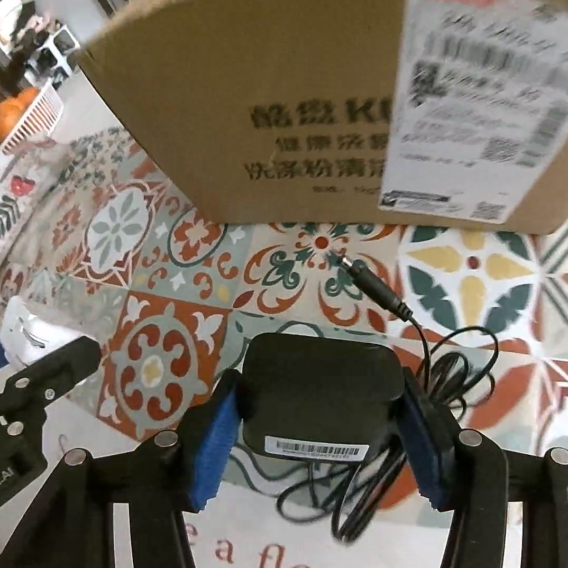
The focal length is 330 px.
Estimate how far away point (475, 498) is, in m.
0.051
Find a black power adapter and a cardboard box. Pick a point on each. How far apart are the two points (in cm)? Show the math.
Black power adapter: pixel (316, 399), depth ~ 9.4 cm
Cardboard box: pixel (248, 69), depth ~ 9.4 cm
Gap across the image ~ 11.3 cm
Depth gap = 9.4 - 9.4 = 0.0 cm
Distance = sqrt(gap across the image**2 + depth gap**2) = sqrt(11.3**2 + 0.0**2) = 11.3 cm
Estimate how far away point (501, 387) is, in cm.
14.9
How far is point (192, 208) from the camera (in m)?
0.230
